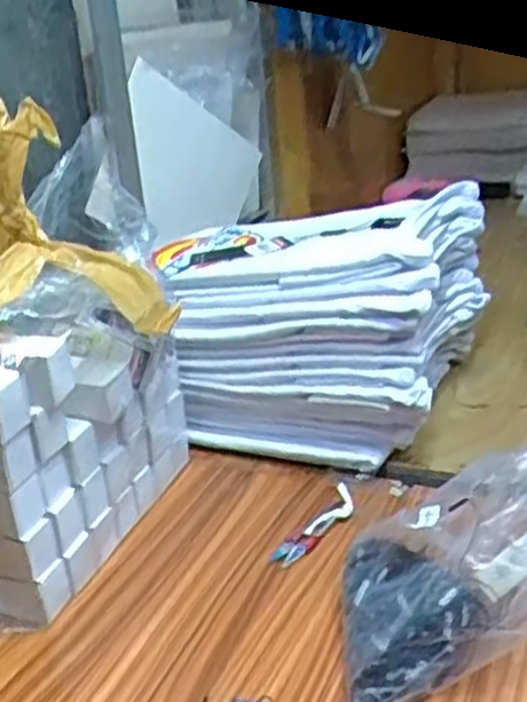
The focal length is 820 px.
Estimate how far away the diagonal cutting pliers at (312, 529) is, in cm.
74.9
